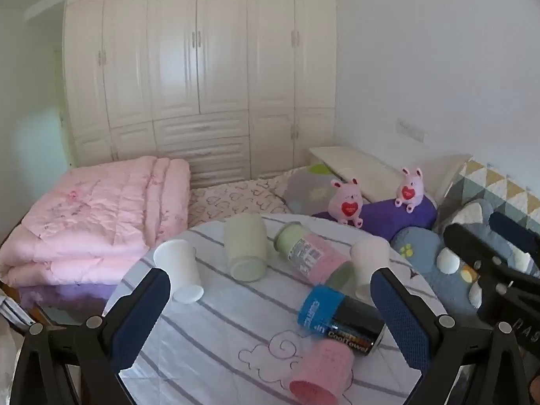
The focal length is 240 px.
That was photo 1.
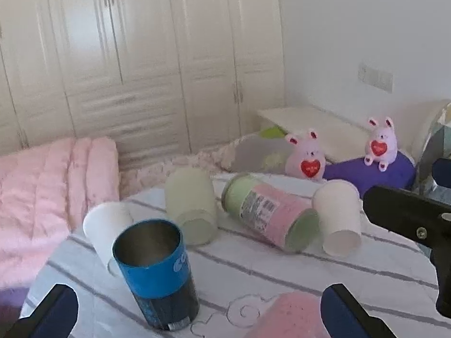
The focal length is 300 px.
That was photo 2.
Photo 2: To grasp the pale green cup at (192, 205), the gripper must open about seven centimetres.
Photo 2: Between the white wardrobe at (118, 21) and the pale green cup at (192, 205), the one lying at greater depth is the white wardrobe.
